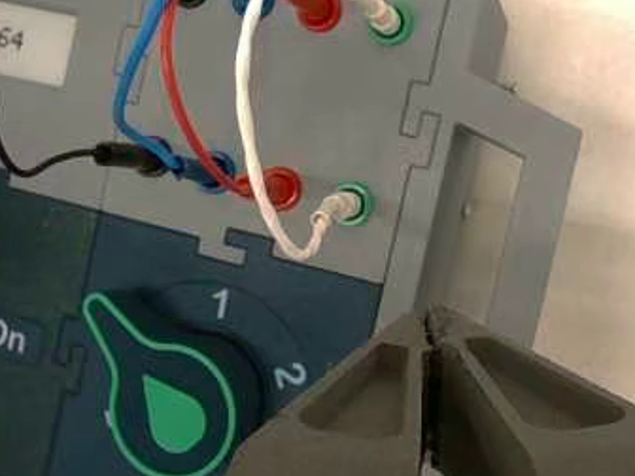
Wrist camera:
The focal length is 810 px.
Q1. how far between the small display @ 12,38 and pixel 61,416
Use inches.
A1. 5.2 inches

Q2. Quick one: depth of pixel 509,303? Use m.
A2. 0.236 meters

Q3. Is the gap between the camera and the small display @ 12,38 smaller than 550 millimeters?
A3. Yes

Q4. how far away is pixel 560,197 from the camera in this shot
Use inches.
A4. 9.1 inches

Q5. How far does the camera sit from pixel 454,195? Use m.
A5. 0.265 meters

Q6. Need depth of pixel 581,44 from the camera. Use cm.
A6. 30.5 centimeters

